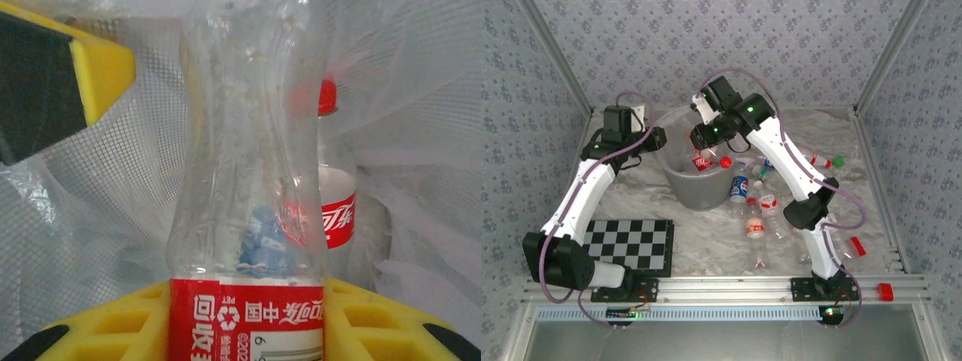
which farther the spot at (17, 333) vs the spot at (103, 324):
spot at (17, 333)
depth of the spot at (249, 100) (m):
0.08
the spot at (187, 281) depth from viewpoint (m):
0.07
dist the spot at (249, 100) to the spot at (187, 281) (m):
0.05
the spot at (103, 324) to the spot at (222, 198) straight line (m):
0.04
